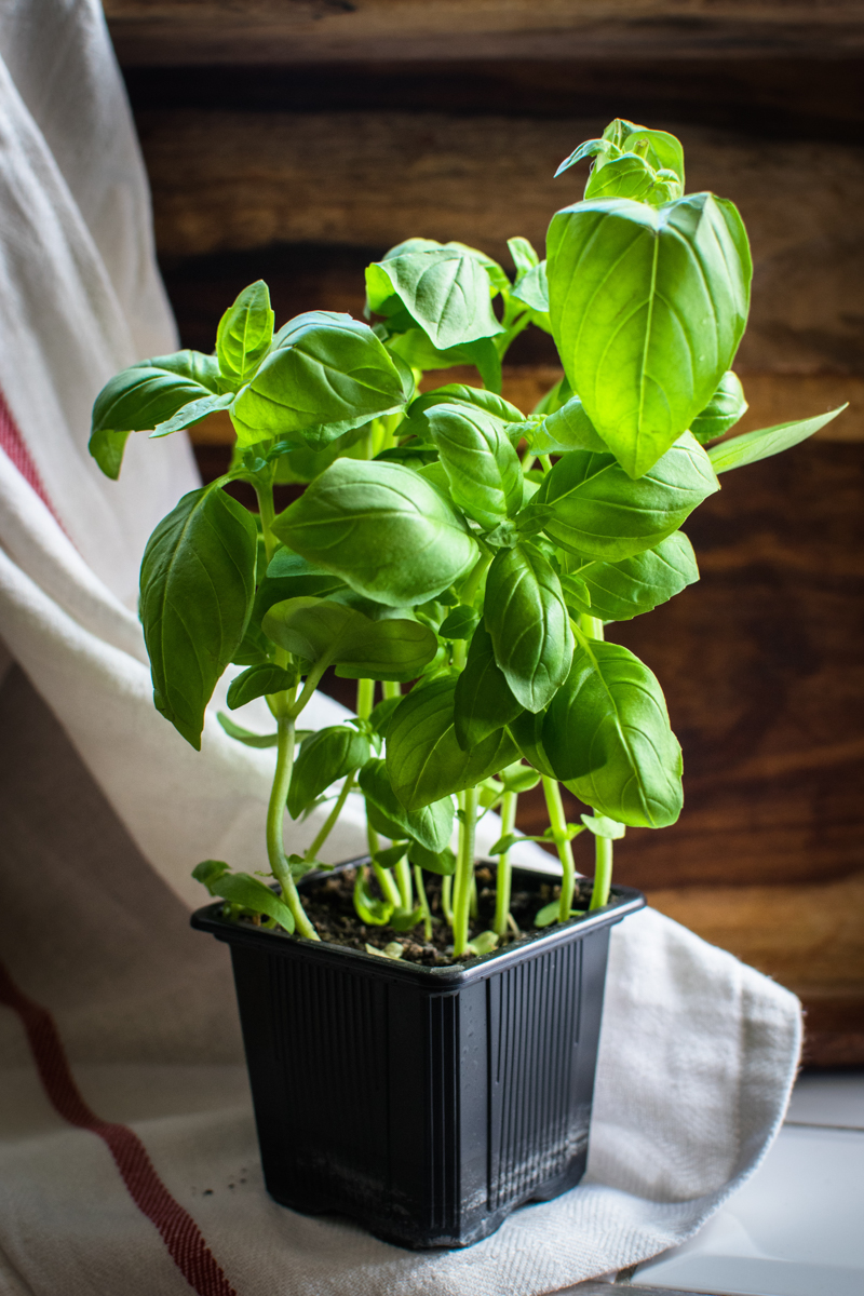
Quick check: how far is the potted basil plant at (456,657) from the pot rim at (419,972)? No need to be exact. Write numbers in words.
nine centimetres
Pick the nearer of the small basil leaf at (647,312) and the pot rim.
the small basil leaf
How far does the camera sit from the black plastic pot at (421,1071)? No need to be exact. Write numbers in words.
forty-one centimetres
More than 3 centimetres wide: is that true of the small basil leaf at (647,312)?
yes
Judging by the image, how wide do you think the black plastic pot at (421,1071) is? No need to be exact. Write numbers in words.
ten centimetres
